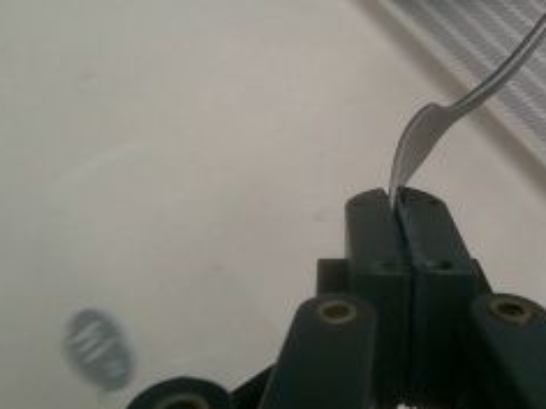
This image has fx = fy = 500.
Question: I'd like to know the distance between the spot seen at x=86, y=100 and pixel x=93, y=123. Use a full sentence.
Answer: The vector from the spot seen at x=86, y=100 to pixel x=93, y=123 has a length of 1.3 centimetres.

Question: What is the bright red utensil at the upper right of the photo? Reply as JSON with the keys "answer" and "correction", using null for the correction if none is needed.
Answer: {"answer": "a metal utensil, possibly a fork or spoon", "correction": "the utensil is silver, not bright red"}

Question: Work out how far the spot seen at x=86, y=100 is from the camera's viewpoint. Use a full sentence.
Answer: In camera coordinates, the spot seen at x=86, y=100 has a depth of 23.2 centimetres.

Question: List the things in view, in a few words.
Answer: black gripper, metal utensil, pale surface, grey oval mark, striped material

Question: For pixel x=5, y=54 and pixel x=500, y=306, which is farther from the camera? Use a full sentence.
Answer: Comparing pixel x=500, y=306 and pixel x=5, y=54, the more distant object is pixel x=5, y=54.

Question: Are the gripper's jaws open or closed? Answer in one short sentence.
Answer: The gripper's jaws are closed.

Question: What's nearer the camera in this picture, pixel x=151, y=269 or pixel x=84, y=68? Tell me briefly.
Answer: Depth-wise, of pixel x=151, y=269 and pixel x=84, y=68, the nearer is pixel x=151, y=269.

